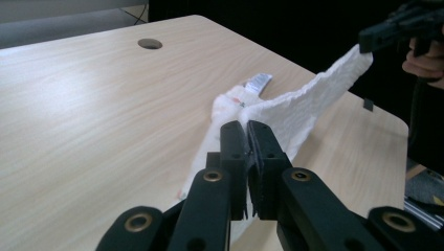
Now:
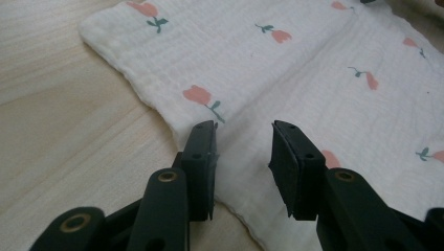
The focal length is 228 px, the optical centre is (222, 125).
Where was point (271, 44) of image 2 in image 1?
hidden
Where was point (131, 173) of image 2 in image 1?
out of view
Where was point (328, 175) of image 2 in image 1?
on the gripper
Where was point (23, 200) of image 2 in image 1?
out of view
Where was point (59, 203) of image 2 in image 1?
out of view
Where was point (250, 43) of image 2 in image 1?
hidden
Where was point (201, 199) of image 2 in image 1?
on the gripper
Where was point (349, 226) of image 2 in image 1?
on the gripper
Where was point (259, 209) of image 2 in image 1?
out of view
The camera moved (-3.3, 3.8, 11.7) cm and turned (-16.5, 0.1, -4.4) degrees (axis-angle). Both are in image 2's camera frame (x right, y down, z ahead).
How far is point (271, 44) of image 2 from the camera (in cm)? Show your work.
Same point in image 1: hidden, so can't triangulate
Depth ≈ 16.9 cm
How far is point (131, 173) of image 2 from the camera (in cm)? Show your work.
Same point in image 1: out of view, so can't triangulate
Depth ≈ 10.1 cm
